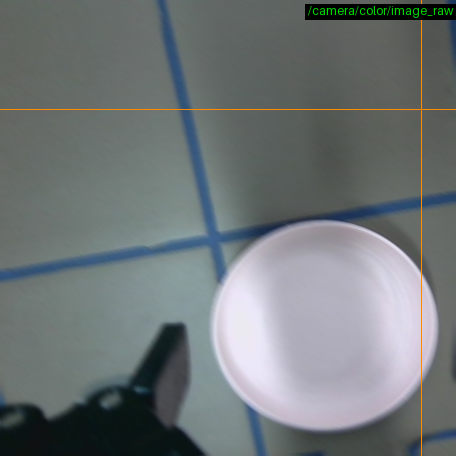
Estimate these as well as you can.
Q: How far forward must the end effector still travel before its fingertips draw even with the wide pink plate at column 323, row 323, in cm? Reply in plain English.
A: Moving straight along its axis, the tool tip reaches the level of the wide pink plate at column 323, row 323 after 24 cm.
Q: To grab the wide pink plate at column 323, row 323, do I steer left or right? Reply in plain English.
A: For alignment with the wide pink plate at column 323, row 323, the direction of travel is right.
